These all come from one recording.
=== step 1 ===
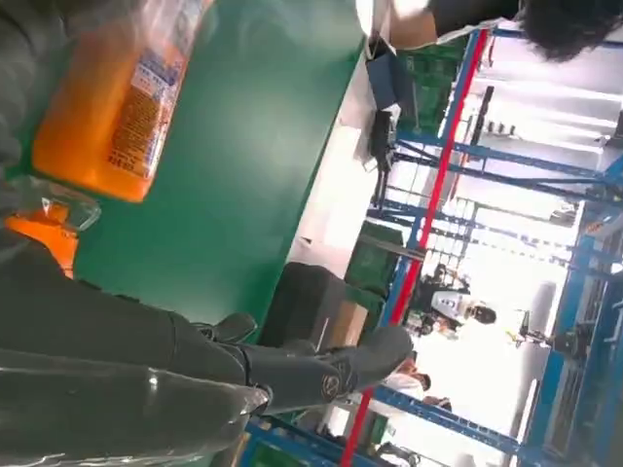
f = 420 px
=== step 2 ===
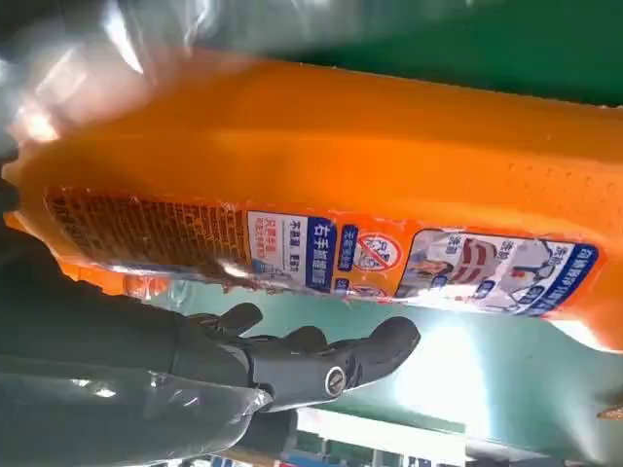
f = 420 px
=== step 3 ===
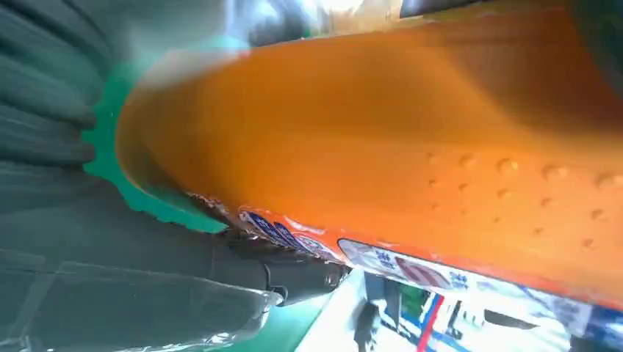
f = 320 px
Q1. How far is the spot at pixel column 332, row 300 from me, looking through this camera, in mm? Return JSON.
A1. {"result_mm": 788}

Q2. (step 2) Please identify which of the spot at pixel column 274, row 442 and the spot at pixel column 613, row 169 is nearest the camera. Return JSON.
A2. {"result": "spot at pixel column 613, row 169"}

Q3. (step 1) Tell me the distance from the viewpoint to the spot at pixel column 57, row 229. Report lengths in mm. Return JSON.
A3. {"result_mm": 302}

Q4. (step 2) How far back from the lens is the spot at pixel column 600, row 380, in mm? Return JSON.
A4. {"result_mm": 367}

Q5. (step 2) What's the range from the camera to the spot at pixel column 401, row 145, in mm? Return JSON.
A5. {"result_mm": 111}

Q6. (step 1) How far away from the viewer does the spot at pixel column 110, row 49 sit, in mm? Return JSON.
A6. {"result_mm": 296}

